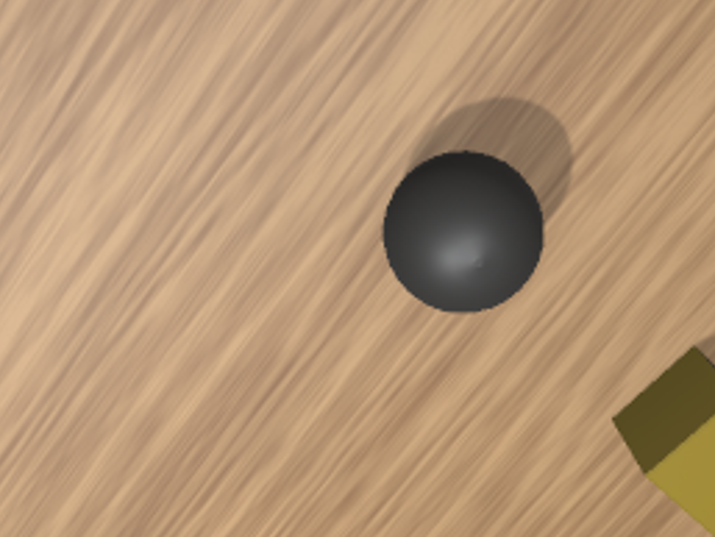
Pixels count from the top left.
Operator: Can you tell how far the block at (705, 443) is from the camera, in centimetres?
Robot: Close to 29.2 centimetres.
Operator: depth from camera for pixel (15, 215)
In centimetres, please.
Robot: Pixel (15, 215) sits about 28.6 centimetres away.
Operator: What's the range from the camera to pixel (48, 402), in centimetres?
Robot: Its depth is about 30.6 centimetres.
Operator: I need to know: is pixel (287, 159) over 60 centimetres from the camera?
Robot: no
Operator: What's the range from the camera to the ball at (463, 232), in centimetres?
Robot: Looks like 25.7 centimetres.
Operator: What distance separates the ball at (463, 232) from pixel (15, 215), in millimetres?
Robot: I get 113 millimetres.
